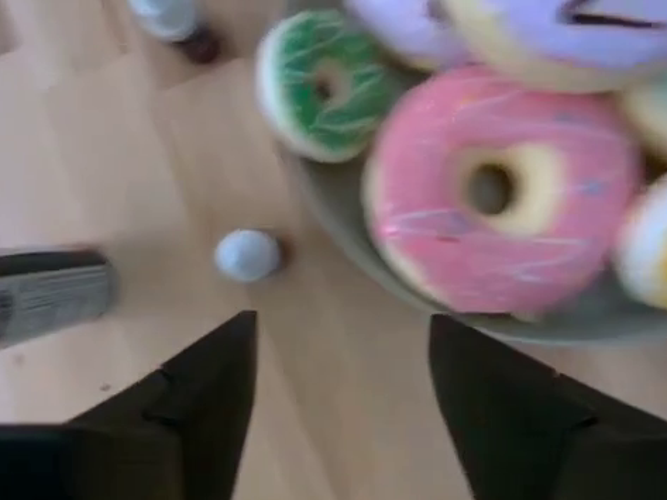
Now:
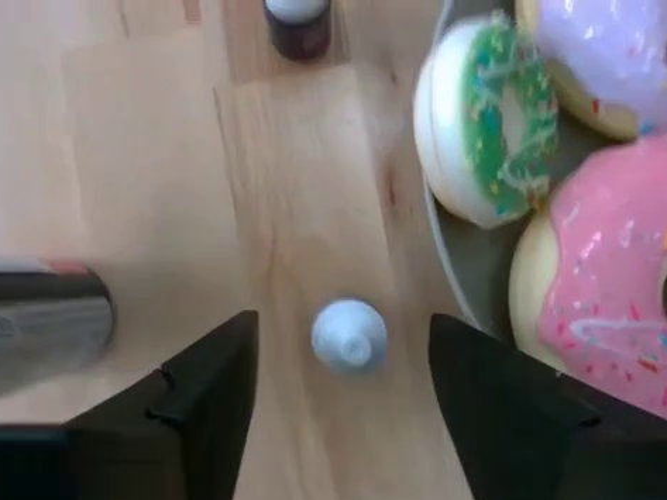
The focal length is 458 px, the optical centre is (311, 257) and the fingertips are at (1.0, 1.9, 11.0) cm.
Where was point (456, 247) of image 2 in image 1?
[328, 180]
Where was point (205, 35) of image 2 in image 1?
[133, 61]
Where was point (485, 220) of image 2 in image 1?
[325, 157]
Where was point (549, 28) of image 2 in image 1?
[359, 5]
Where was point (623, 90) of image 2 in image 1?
[413, 42]
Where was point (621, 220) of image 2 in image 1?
[412, 140]
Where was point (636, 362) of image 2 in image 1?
[440, 239]
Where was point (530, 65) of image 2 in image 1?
[334, 41]
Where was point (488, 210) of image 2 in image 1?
[323, 151]
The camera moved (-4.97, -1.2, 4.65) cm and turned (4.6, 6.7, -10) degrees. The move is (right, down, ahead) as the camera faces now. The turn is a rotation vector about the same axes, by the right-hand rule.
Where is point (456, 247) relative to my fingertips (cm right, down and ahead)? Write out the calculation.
Same point in image 1: (328, 180)
Lens distortion: small
Without the rotation = (328, 180) rotated by (-4.6, -6.7, 10) degrees = (285, 217)
Disparity in x = 285 - 456 = -171 px
Pixels from centre = 285 - 311 = -26 px
Depth = (focal length * move right - pixels from centre * move ahead) / disparity = (458 * (-4.97) - (-26) * 4.65) / (-171) = (-2276.26 - (-120.9)) / (-171) = -2155.36 / (-171) = 12.6 cm
Right of the camera = (x - centre x) * depth / focal length = (456 - 311) * 12.6 / 458 = 4.0 cm
Down from the camera = (y - centre y) * depth / focal length = (247 - 257) * 12.6 / 458 = -0.3 cm
Offset = (right, down, depth) - fingertips = (4.0, -0.3, 12.6) - (1.0, 1.9, 11.0) = (3.0, -2.2, 1.6) cm
Would the fingertips close on that exact spot? no
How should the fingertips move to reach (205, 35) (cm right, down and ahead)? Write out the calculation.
Same point in image 1: (133, 61)
Lens distortion: small
Without the rotation = (133, 61) rotated by (-4.6, -6.7, 10) degrees = (111, 62)
Disparity in x = 111 - 205 = -94 px
Pixels from centre = 111 - 311 = -200 px
Depth = (focal length * move right - pixels from centre * move ahead) / disparity = (458 * (-4.97) - (-200) * 4.65) / (-94) = (-2276.26 - (-930)) / (-94) = -1346.26 / (-94) = 14.3 cm
Right of the camera = (x - centre x) * depth / focal length = (205 - 311) * 14.3 / 458 = -3.3 cm
Down from the camera = (y - centre y) * depth / focal length = (35 - 257) * 14.3 / 458 = -6.9 cm
Offset = (right, down, depth) - fingertips = (-3.3, -6.9, 14.3) - (1.0, 1.9, 11.0) = (-4.3, -8.8, 3.3) cm
Would the fingertips close on that exact spot? no
